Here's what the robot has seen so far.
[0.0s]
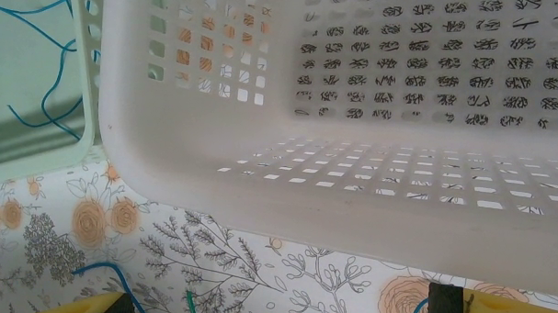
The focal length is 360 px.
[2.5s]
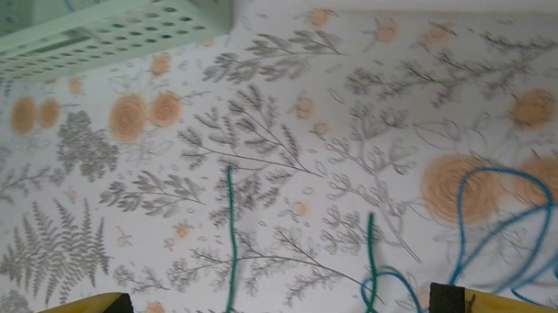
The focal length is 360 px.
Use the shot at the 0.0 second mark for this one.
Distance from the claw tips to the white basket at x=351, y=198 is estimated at 3.8 cm.
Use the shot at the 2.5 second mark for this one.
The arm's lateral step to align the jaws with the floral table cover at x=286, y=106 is 0.4 cm right.
